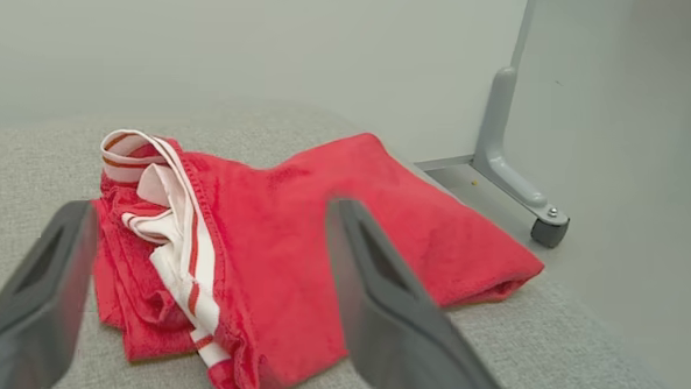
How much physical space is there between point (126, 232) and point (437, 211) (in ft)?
0.550

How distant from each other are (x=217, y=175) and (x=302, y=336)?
3.95 inches

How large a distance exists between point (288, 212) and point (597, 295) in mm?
864

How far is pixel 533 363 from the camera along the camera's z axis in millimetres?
301

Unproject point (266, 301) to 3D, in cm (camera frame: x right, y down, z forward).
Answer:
(-3.5, 4.8, 26.0)

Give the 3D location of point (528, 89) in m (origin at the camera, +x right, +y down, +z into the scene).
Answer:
(0.505, -0.303, 1.817)

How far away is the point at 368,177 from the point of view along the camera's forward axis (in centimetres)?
35.2

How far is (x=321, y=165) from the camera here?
359mm

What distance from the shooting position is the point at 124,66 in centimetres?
74.5

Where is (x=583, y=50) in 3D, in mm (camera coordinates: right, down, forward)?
(779, -489, 2179)

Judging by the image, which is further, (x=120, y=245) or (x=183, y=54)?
(x=183, y=54)

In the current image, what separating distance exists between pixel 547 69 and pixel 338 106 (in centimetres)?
121.9

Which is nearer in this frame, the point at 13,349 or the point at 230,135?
the point at 13,349

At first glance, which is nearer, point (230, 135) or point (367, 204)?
point (367, 204)

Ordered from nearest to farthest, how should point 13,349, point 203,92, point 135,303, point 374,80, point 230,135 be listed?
point 13,349, point 135,303, point 230,135, point 203,92, point 374,80

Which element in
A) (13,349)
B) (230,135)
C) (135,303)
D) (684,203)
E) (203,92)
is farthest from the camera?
(684,203)

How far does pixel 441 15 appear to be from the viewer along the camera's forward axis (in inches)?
37.59

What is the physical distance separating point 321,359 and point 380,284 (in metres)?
0.179

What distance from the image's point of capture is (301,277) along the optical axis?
276mm

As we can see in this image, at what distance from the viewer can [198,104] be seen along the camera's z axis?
0.832 meters

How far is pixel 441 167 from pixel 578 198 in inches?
13.86

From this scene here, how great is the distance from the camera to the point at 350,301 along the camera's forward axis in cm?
9.3

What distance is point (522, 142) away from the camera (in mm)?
1517
